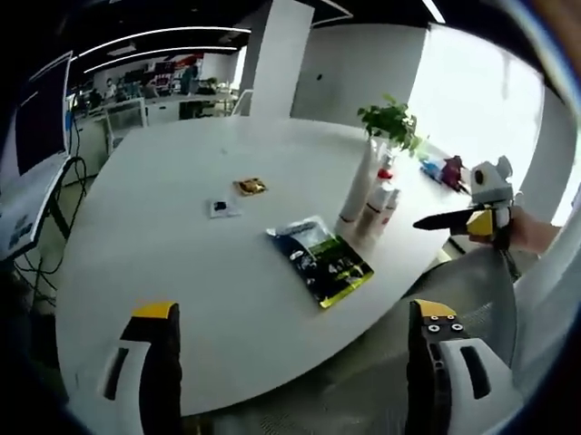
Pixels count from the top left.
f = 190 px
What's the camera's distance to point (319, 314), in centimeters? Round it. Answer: 22 cm
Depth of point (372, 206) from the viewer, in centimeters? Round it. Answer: 29 cm
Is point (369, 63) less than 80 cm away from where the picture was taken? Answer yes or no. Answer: no
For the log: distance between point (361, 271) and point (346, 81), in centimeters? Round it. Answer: 323 cm
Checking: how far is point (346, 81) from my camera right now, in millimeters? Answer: 2448 mm
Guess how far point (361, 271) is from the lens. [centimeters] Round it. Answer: 29 cm
